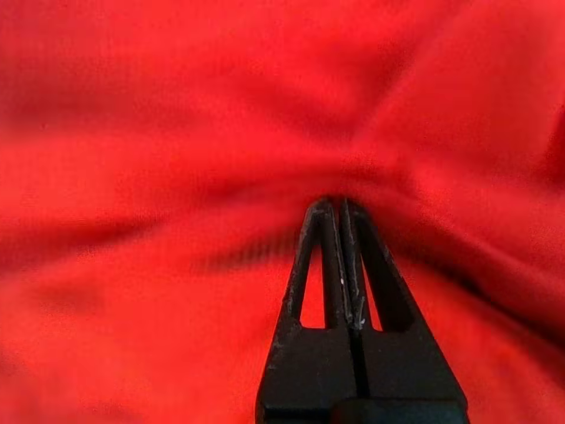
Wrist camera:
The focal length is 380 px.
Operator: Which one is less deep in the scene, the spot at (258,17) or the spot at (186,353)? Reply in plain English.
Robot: The spot at (258,17).
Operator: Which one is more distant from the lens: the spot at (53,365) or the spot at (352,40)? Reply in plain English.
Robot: The spot at (53,365), by depth.
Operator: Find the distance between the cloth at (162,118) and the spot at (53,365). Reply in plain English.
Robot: Around 9.7 centimetres.
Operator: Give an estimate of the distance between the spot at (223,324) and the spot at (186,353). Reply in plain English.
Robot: roughly 1.7 centimetres
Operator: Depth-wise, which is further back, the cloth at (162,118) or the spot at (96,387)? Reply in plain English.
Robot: That's the spot at (96,387).
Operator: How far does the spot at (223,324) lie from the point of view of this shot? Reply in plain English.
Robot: The camera is 13.3 centimetres from the spot at (223,324).
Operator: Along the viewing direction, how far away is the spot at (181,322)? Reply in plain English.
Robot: It's roughly 13.4 centimetres from the lens.
